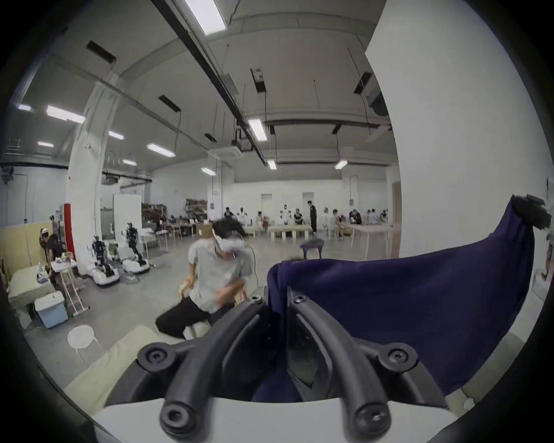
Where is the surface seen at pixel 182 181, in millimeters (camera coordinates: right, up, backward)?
(-5500, 2356, -8338)

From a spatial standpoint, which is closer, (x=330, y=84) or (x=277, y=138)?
(x=330, y=84)

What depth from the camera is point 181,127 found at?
567.0 centimetres

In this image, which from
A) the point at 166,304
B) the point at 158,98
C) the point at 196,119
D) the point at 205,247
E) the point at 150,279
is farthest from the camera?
the point at 196,119

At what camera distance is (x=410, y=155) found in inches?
34.72

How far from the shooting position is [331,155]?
8667 millimetres

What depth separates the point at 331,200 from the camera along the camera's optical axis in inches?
325.28

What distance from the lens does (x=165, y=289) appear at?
223.2 cm

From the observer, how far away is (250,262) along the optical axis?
4.141 ft

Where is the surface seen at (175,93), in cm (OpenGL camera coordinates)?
(-328.7, 413.5, -350.1)

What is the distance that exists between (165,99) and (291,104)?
454.2cm

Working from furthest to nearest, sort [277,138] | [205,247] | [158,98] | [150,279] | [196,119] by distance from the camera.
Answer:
[277,138]
[196,119]
[158,98]
[150,279]
[205,247]

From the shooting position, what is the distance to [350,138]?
7.54 m

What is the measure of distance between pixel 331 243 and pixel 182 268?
5018 millimetres

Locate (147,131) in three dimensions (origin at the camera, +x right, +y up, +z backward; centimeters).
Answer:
(-564.8, 394.7, -491.7)

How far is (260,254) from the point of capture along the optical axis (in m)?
4.92

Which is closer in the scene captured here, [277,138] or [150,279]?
[150,279]

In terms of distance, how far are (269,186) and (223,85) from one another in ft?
20.42

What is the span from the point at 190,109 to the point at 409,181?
6812 millimetres

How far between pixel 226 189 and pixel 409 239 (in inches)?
339.48

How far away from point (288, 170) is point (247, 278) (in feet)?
25.91

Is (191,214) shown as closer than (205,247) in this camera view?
No

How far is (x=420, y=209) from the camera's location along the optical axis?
852mm
